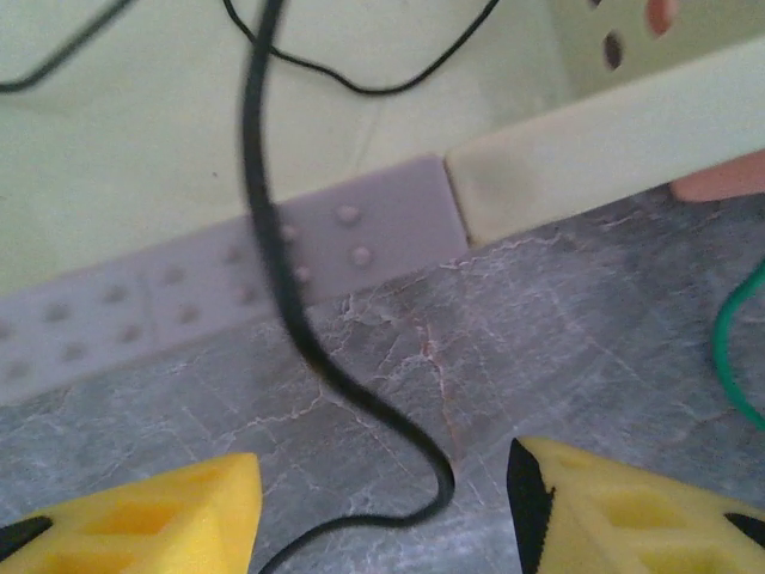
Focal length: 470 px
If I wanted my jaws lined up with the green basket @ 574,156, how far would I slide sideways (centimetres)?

For the fingers to line up with the green basket @ 574,156, the hand should shift 1.9 centimetres right.

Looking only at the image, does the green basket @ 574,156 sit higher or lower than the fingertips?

In the image, the green basket @ 574,156 appears higher than the fingertips.

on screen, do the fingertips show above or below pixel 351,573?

In the frame, the fingertips are above pixel 351,573.

